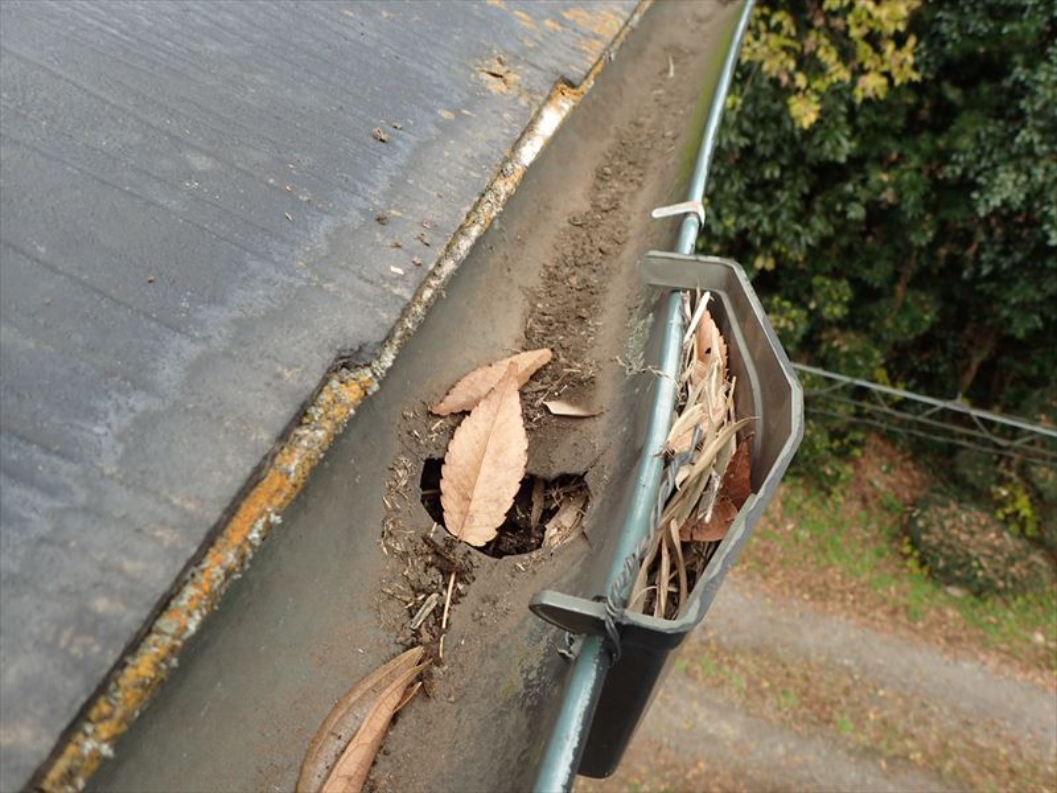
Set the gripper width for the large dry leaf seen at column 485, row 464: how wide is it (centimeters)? 3.7
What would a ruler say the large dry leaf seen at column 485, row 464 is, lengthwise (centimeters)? 8.5
